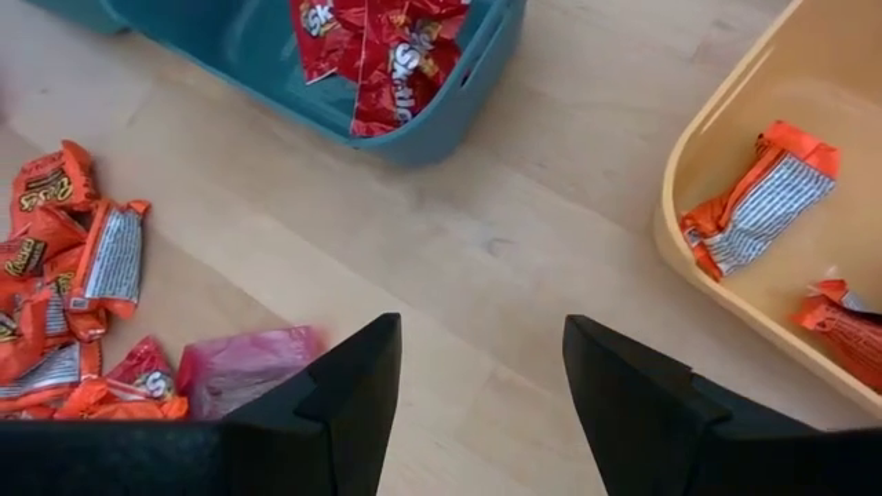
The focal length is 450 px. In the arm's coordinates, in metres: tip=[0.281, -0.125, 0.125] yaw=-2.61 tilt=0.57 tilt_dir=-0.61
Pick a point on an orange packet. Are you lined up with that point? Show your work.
Orange packet: pixel (53, 179)
Going straight down, the gripper lands at: (529, 324)
Gap right in the image ≈ -0.311 m
Gap up in the image ≈ 0.094 m
Image right, in the arm's axes = (cos(yaw), sin(yaw)) = (cos(-2.61), sin(-2.61)) = (-0.862, -0.507)
Image up, in the arm's axes = (-sin(yaw), cos(yaw)) = (0.507, -0.862)
Move = gap right × image right + gap up × image up = -0.311 × (-0.862, -0.507) + 0.094 × (0.507, -0.862) = (0.316, 0.077) m
Target = tip + move = (0.281, -0.125) + (0.316, 0.077) = (0.597, -0.048) m
Distance to move = √(0.316² + 0.077²) = 0.325 m
Lined up (within 0.02 m)? 0.325 ≥ 0.02, so no
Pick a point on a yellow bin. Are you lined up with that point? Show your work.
Yellow bin: pixel (804, 81)
Going straight down, the gripper lands at: (529, 324)
Gap right in the image ≈ 0.135 m
Gap up in the image ≈ 0.118 m
Image right, in the arm's axes = (cos(yaw), sin(yaw)) = (cos(-2.61), sin(-2.61)) = (-0.862, -0.507)
Image up, in the arm's axes = (-sin(yaw), cos(yaw)) = (0.507, -0.862)
Move = gap right × image right + gap up × image up = 0.135 × (-0.862, -0.507) + 0.118 × (0.507, -0.862) = (-0.057, -0.170) m
Target = tip + move = (0.281, -0.125) + (-0.057, -0.170) = (0.224, -0.295) m
Distance to move = √((-0.057)² + (-0.170)²) = 0.179 m
Lined up (within 0.02 m)? 0.179 ≥ 0.02, so no
